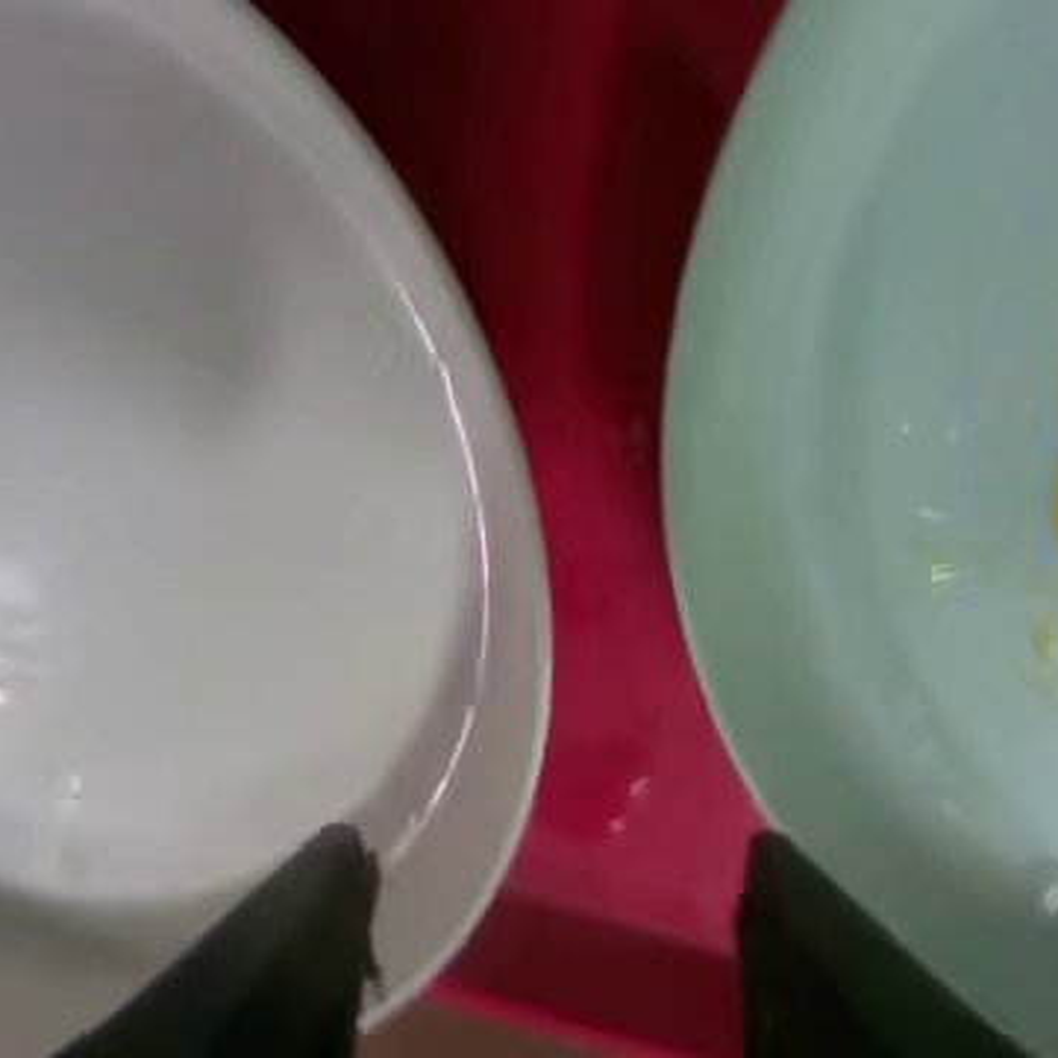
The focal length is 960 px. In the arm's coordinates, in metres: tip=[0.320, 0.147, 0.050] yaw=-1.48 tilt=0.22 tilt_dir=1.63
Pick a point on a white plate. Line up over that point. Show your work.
White plate: at (22, 245)
Going straight down, the gripper lands at: (626, 611)
Gap right in the picture ≈ -0.088 m
Gap up in the picture ≈ 0.052 m
Picture right, in the arm's axes = (cos(yaw), sin(yaw)) = (cos(-1.48), sin(-1.48)) = (0.091, -0.996)
Picture up, in the arm's axes = (-sin(yaw), cos(yaw)) = (0.996, 0.091)
Move = gap right · picture right + gap up · picture up = -0.088 · (0.091, -0.996) + 0.052 · (0.996, 0.091) = (0.044, 0.092) m
Goal = tip + move = (0.320, 0.147) + (0.044, 0.092) = (0.364, 0.239) m
Distance to move = √(0.044² + 0.092²) = 0.102 m
Lined up before moving (within 0.02 m)? 0.102 ≥ 0.02, so no
